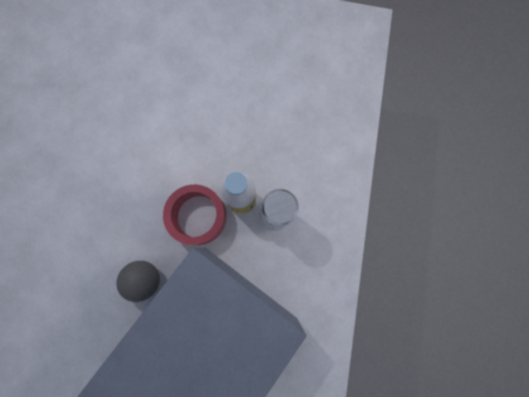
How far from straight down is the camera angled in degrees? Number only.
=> 9
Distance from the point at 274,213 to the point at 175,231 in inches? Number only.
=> 7.1
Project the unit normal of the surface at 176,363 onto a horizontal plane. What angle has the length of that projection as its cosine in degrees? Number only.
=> 90
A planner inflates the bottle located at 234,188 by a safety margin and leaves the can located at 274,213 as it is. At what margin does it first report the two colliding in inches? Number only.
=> 0.6
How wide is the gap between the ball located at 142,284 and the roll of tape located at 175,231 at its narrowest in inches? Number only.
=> 2.3
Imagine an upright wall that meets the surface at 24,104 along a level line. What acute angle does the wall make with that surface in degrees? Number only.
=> 90
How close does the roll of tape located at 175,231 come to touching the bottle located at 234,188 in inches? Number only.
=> 0.3
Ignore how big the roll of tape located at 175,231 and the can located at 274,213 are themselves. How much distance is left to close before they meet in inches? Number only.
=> 2.4
